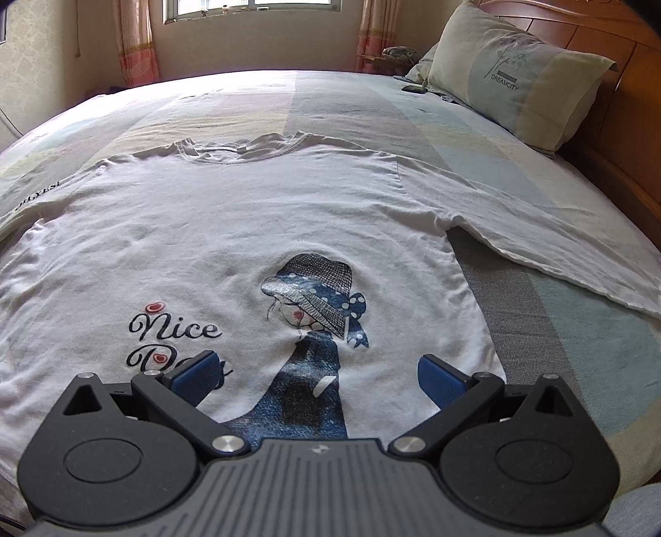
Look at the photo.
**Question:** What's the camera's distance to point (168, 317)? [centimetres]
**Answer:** roughly 18.9 cm

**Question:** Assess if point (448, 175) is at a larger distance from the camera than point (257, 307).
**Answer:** yes

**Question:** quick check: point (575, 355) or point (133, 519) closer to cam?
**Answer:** point (133, 519)

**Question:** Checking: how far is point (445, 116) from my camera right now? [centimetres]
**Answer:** roughly 63.0 cm

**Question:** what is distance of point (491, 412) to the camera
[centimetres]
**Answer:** roughly 7.6 cm

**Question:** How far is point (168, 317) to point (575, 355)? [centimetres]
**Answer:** roughly 30.9 cm

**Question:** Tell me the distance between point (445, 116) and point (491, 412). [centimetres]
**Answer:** roughly 75.8 cm

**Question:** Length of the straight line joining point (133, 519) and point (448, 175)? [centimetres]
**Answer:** roughly 42.7 cm

